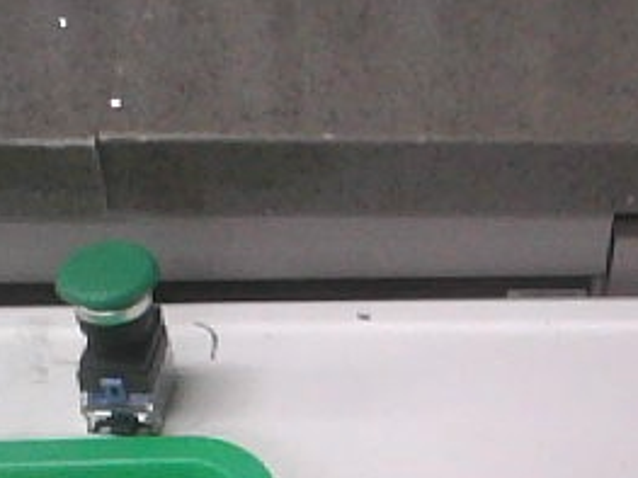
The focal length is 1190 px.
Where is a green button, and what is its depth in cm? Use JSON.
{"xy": [107, 275], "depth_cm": 46.1}
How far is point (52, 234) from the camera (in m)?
0.54
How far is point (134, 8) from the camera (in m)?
0.60
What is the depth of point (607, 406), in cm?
51.4
